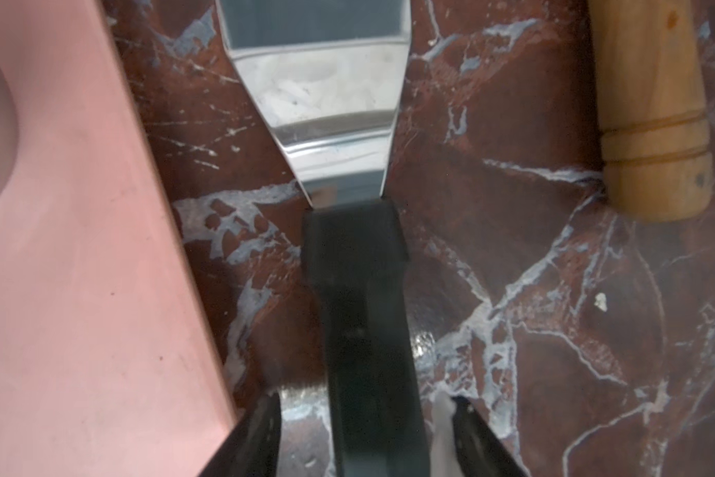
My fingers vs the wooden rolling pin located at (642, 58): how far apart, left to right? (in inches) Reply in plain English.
Approximately 3.5 inches to the right.

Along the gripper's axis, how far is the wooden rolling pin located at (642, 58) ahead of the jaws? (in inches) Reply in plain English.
2.2 inches from the fingertips.

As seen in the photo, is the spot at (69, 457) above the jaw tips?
No.

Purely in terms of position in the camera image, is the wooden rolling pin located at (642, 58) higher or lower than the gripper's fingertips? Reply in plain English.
In the camera image, the wooden rolling pin located at (642, 58) appears higher than the gripper's fingertips.

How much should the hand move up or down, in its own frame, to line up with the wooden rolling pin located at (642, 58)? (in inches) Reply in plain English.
Nudge it 3.1 inches up.

